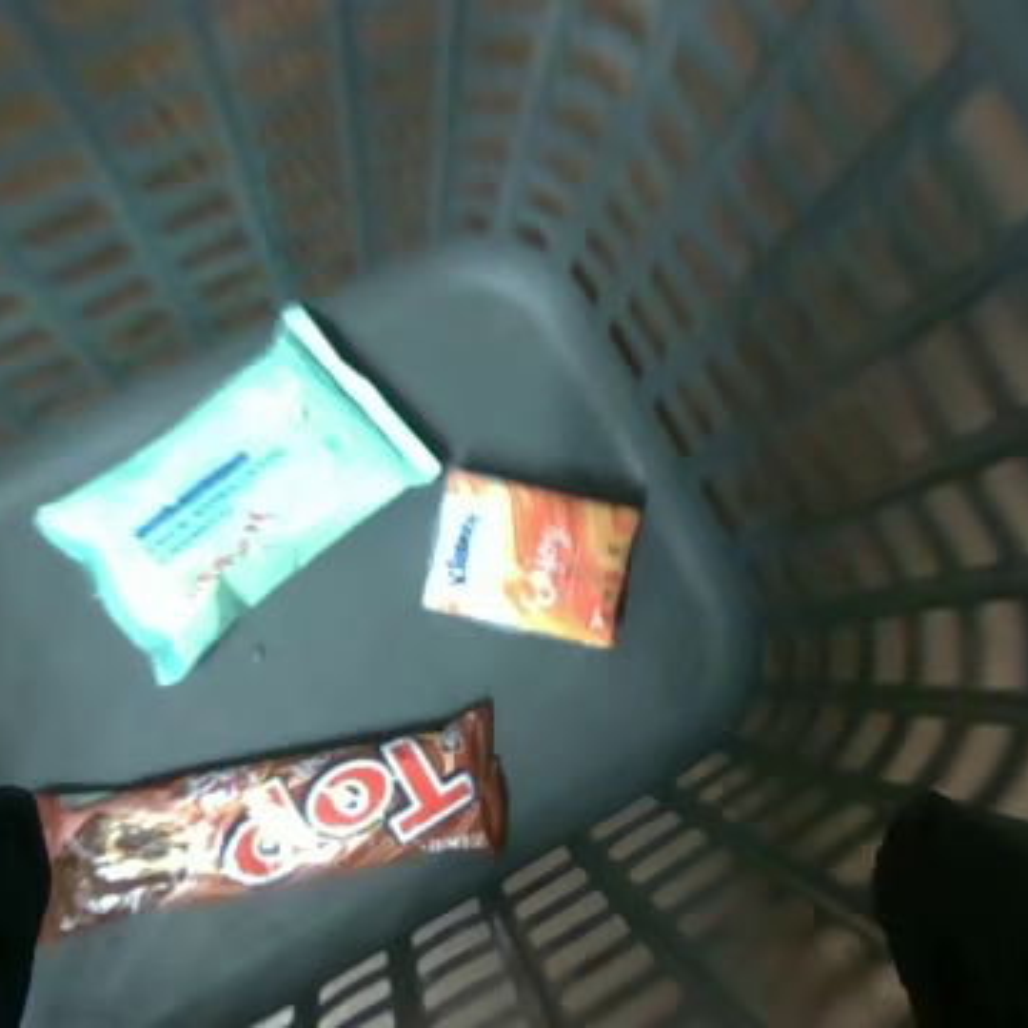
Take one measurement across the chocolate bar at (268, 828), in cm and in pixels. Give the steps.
Physical size ≈ 4.4 cm
Endpoints: (254, 758), (279, 881)
Size in pixels = √((279 - 254)² + (881 - 758)²) = 126 px
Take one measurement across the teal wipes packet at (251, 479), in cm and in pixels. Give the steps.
Physical size ≈ 12.9 cm
Endpoints: (99, 600), (372, 384)
Size in pixels = √((372 - 99)² + (600 - 384)²) = 348 px
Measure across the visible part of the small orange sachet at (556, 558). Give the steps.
Physical size ≈ 7.2 cm
Endpoints: (437, 536), (625, 572)
Size in pixels = √((625 - 437)² + (572 - 536)²) = 191 px
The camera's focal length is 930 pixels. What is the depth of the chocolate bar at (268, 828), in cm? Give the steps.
Distance from the camera = focal length × physical size / size in pixels = 930 × 4.4 / 126 = 32.5 cm
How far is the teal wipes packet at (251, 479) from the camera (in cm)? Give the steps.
Distance from the camera = focal length × physical size / size in pixels = 930 × 12.9 / 348 = 34.5 cm
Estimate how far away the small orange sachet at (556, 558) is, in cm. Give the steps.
Distance from the camera = focal length × physical size / size in pixels = 930 × 7.2 / 191 = 35.1 cm
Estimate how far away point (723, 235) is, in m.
0.268
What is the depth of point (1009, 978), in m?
0.075
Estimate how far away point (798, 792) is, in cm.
28.2
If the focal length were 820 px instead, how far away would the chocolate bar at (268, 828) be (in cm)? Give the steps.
Distance from the camera = focal length × physical size / size in pixels = 820 × 4.4 / 126 = 28.6 cm
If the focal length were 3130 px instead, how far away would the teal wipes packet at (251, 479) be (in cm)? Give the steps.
Distance from the camera = focal length × physical size / size in pixels = 3130 × 12.9 / 348 = 116.0 cm
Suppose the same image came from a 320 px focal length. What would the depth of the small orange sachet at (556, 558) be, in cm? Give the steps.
Distance from the camera = focal length × physical size / size in pixels = 320 × 7.2 / 191 = 12.1 cm
